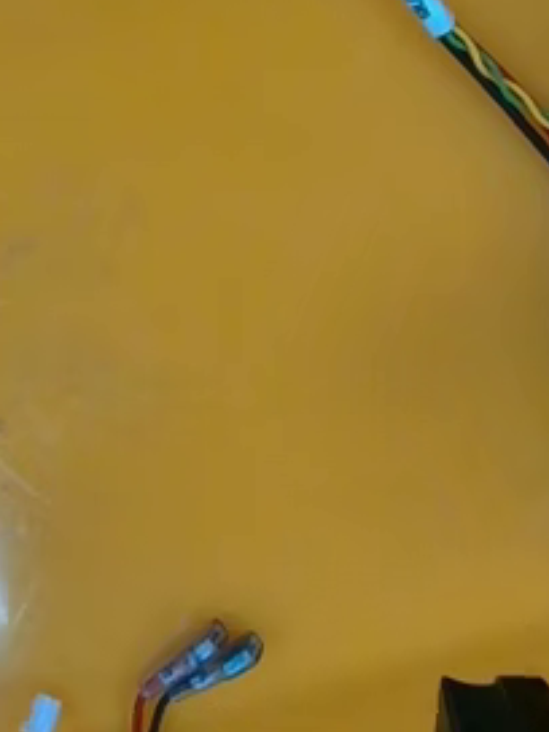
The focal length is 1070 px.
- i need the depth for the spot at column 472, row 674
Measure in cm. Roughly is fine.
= 24
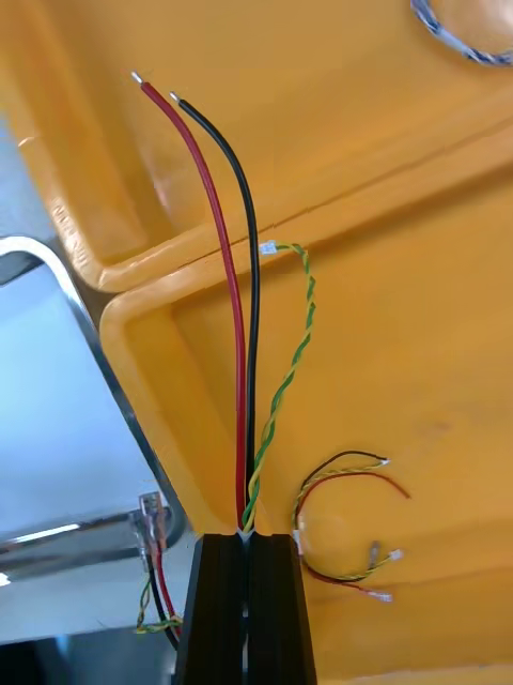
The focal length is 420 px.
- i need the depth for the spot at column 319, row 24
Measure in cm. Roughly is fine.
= 24
